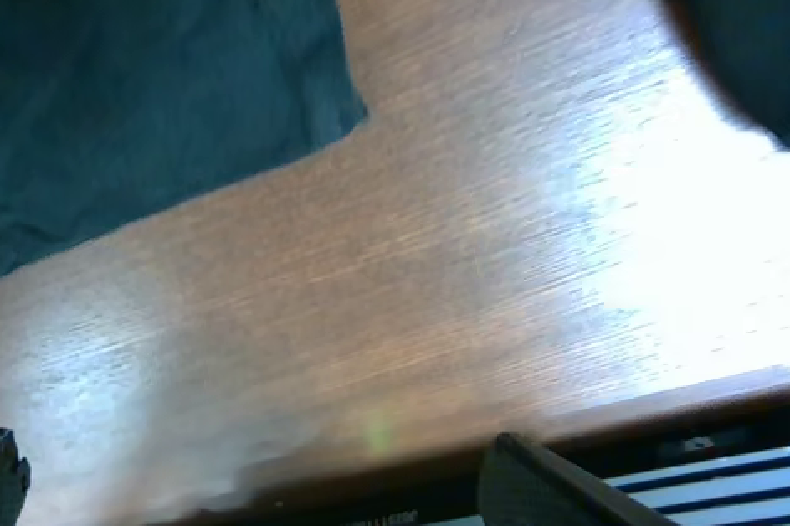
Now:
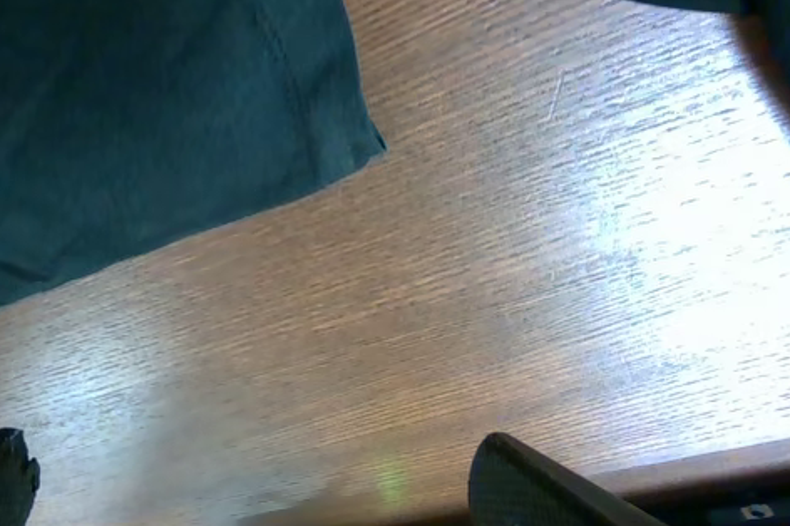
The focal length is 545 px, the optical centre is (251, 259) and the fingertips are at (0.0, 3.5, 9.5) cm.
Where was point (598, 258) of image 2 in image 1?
[555, 215]
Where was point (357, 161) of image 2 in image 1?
[344, 128]
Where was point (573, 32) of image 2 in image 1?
[529, 14]
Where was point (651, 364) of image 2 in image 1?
[606, 310]
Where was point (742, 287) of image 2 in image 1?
[677, 240]
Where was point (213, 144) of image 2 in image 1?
[218, 112]
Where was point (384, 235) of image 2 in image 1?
[368, 195]
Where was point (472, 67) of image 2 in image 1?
[444, 44]
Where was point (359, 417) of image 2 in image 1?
[348, 366]
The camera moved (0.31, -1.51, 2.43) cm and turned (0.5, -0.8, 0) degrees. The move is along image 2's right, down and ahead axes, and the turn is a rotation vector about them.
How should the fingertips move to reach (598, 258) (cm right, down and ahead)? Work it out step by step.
Same point in image 1: (555, 215)
Lens distortion: small
Without the rotation = (555, 215) rotated by (-0.5, 0.8, 0) degrees = (565, 219)
Shift in y = 219 − 258 = -39 px
Pixels from centre = 219 − 259 = -40 px
Depth = (focal length × move down − pixels from centre × move ahead) / shift = (545 × (-1.51) − (-40) × 2.43) / (-39) = (-822.95 − (-97.2)) / (-39) = -725.75 / (-39) = 18.6 cm
Right of the camera ≈ 12.0 cm
Down from the camera ≈ 0.0 cm
Offset = (right, down, depth) − fingertips = (12.0, 0.0, 18.6) − (0.0, 3.5, 9.5) = (12.0, -3.5, 9.1) cm
Would the fingertips close on that exact spot? no
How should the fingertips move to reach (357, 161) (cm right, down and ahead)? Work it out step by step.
Same point in image 1: (344, 128)
Lens distortion: small
Without the rotation = (344, 128) rotated by (-0.5, 0.8, 0) degrees = (352, 133)
Shift in y = 133 − 161 = -28 px
Pixels from centre = 133 − 259 = -126 px
Depth = (focal length × move down − pixels from centre × move ahead) / shift = (545 × (-1.51) − (-126) × 2.43) / (-28) = (-822.95 − (-306.18)) / (-28) = -516.77 / (-28) = 18.5 cm
Right of the camera = (x − centre x) × depth / focal length = (357 − 251) × 18.5 / 545 = 3.6 cm
Down from the camera = (y − centre y) × depth / focal length = (161 − 259) × 18.5 / 545 = -3.3 cm
Offset = (right, down, depth) − fingertips = (3.6, -3.3, 18.5) − (0.0, 3.5, 9.5) = (3.6, -6.8, 9.0) cm
Would the fingertips close on that exact spot? no
